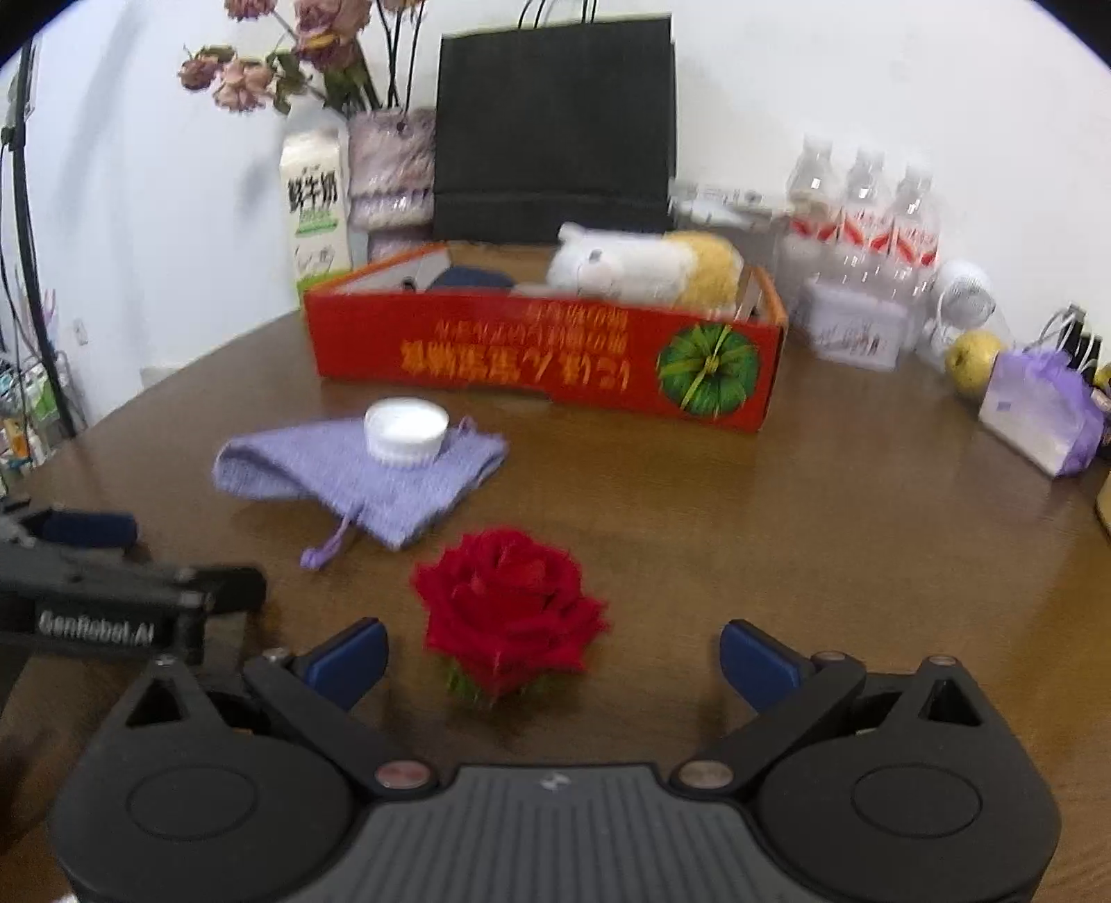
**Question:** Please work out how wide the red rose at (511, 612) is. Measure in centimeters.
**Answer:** around 5.0 cm

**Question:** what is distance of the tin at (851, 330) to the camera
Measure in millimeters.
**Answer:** around 413 mm

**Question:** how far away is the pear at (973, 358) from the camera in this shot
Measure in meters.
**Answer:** around 0.346 m

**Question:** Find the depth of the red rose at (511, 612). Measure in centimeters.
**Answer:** around 14.5 cm

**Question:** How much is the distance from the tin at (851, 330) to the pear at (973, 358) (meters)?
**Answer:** around 0.127 m

